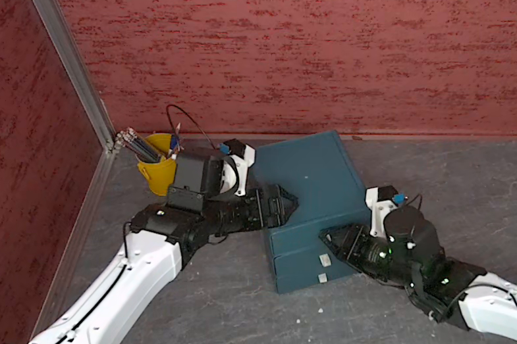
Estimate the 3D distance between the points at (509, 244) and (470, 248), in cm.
8.9
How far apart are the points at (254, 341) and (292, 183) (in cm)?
30.9
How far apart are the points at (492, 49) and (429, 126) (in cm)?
26.0
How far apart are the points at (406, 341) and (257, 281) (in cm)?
31.6
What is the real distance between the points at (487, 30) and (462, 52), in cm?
6.9
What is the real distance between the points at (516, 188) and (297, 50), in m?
0.61
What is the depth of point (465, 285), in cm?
62.0
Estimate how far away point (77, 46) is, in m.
1.06
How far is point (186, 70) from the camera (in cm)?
111.4
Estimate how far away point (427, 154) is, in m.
1.20
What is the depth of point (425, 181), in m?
1.15
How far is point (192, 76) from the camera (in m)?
1.12
